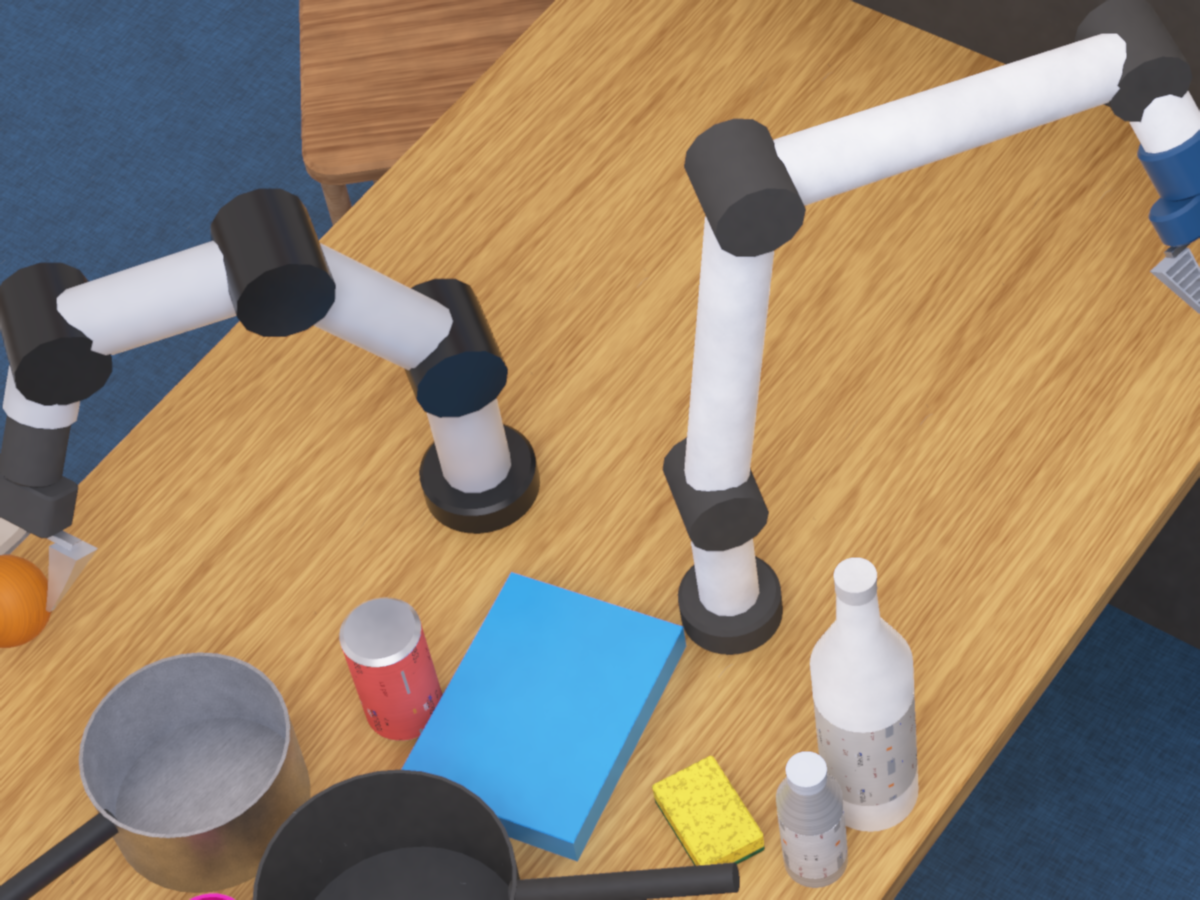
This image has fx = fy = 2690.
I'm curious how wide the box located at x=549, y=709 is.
0.5 feet
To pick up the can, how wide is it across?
0.2 feet
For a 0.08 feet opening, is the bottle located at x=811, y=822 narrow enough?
No
